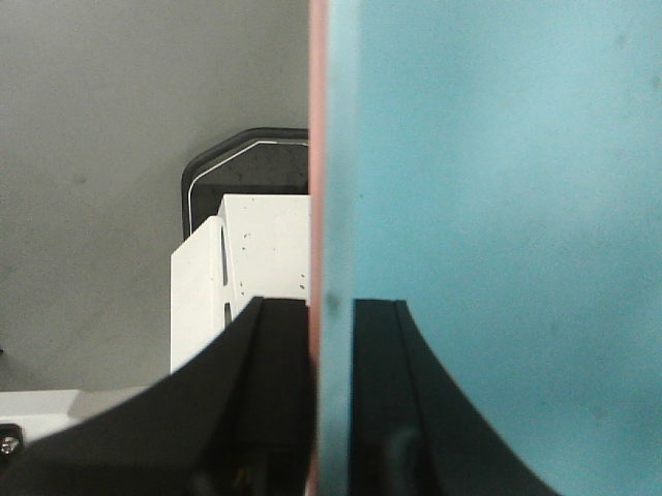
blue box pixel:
x=498, y=206
